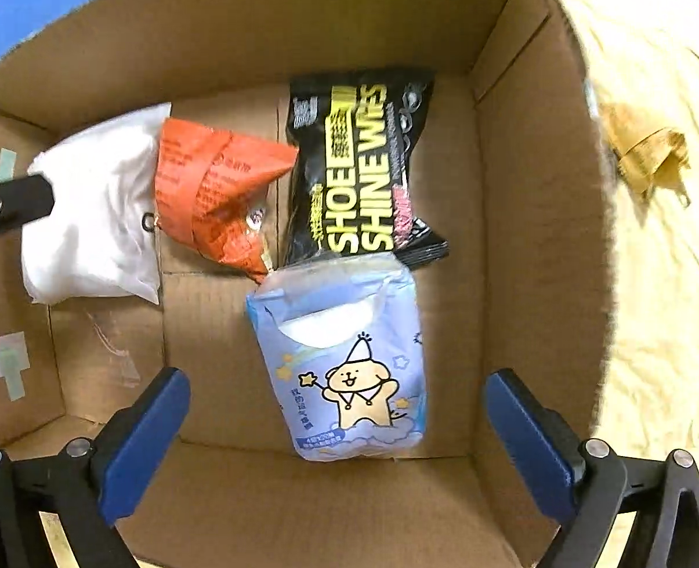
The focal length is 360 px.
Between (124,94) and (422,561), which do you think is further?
(124,94)

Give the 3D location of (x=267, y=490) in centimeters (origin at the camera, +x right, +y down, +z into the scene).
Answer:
(-4.7, 12.2, 18.2)

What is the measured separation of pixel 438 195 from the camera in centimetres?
19.3

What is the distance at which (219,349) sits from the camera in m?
0.21

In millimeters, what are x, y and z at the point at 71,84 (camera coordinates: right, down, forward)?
(-156, -111, 131)

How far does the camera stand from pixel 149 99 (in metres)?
0.17

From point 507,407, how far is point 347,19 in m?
0.16

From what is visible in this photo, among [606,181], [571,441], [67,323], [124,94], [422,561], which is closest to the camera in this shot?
[571,441]

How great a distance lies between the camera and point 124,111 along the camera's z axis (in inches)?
6.96

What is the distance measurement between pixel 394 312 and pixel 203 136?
0.13 meters

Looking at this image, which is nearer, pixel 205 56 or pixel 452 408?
pixel 205 56

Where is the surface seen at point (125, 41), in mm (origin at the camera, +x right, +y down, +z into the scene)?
(-104, -113, 113)

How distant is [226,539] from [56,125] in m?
0.28

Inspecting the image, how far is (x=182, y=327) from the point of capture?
0.21 metres

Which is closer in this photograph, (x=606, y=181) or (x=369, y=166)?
(x=606, y=181)

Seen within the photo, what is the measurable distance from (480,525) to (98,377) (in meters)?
0.27

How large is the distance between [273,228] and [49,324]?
0.20 meters

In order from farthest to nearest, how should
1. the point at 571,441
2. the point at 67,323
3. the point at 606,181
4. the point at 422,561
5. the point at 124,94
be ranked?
1. the point at 67,323
2. the point at 124,94
3. the point at 422,561
4. the point at 606,181
5. the point at 571,441

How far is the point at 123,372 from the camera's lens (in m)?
0.21

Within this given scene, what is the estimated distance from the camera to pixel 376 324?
0.16 metres

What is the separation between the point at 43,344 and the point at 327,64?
27.6 cm

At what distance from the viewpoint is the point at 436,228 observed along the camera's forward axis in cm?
19.4

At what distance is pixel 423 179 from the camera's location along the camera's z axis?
0.632ft
